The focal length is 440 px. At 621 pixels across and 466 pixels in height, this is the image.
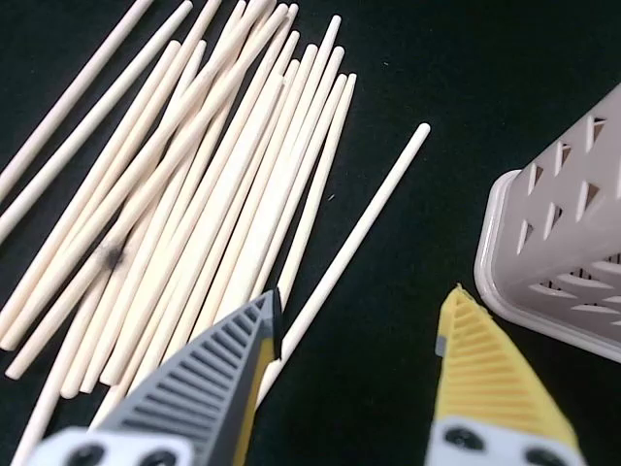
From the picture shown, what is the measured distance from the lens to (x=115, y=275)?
0.555 feet

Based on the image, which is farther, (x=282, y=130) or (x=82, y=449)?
(x=282, y=130)

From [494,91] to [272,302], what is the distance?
0.170 m

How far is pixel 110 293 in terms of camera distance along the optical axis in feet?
0.547

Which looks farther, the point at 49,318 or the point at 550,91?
the point at 550,91

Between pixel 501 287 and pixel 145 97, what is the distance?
0.169 meters

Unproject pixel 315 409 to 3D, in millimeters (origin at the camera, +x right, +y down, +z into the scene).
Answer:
(6, 66, 162)

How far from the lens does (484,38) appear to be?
232 mm

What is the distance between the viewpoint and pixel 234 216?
0.594 feet

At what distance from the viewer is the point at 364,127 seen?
20.5 cm

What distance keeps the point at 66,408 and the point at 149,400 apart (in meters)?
0.091

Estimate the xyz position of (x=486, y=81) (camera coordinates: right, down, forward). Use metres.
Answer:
(0.094, -0.073, 0.222)

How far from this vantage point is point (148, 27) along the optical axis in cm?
21.1

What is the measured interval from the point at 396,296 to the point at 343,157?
65 mm

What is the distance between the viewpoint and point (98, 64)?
199 millimetres

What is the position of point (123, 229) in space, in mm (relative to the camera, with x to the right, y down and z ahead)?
(-69, 1, 172)

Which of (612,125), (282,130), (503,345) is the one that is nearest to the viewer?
(503,345)

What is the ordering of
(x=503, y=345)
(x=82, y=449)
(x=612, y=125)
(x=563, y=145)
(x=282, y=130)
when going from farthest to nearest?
1. (x=282, y=130)
2. (x=563, y=145)
3. (x=612, y=125)
4. (x=503, y=345)
5. (x=82, y=449)

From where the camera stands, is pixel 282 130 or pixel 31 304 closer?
pixel 31 304

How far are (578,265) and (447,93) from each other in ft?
0.379

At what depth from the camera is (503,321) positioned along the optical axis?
180mm

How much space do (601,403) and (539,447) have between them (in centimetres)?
13.6

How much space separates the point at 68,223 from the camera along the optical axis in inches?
6.81
